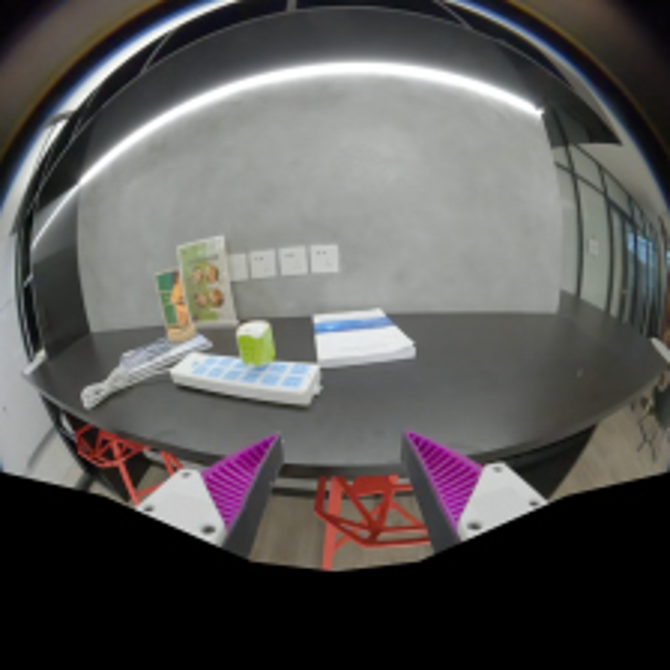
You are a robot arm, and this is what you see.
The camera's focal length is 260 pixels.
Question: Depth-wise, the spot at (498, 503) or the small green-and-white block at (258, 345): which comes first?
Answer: the spot at (498, 503)

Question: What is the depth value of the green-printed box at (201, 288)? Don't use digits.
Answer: eight hundred fifteen millimetres

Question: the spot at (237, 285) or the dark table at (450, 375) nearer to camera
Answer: the dark table at (450, 375)

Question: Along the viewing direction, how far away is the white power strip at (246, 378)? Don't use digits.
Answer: four hundred sixty-five millimetres

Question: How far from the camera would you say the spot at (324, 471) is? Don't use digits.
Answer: three hundred fourteen millimetres

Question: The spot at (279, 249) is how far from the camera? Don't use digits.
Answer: seven hundred ninety-nine millimetres

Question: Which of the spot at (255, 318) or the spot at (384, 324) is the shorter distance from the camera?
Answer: the spot at (384, 324)

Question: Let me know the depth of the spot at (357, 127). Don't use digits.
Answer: six hundred thirty-four millimetres

